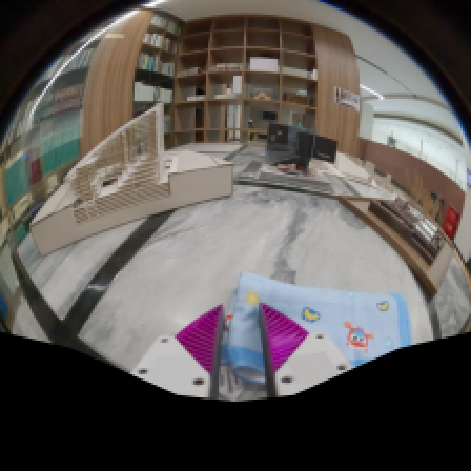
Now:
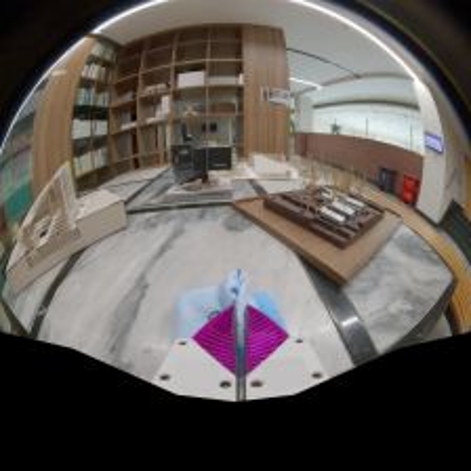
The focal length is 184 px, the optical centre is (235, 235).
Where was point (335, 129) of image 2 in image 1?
[391, 142]
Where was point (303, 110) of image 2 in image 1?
[365, 116]
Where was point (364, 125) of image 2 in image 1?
[419, 144]
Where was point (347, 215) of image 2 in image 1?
[430, 236]
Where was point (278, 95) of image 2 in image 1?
[350, 98]
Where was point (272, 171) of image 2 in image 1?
[355, 173]
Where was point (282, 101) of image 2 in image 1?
[353, 105]
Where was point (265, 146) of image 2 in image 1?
hidden
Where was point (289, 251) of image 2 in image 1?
[399, 257]
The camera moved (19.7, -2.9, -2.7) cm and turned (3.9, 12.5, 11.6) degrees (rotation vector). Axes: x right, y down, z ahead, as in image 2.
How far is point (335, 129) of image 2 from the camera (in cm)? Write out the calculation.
Same point in image 1: (391, 142)
Lens distortion: too large to triangulate
Depth by eye ≈ 528.7 cm
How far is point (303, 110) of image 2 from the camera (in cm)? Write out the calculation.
Same point in image 1: (365, 116)
Lens distortion: too large to triangulate
Depth by eye ≈ 555.4 cm
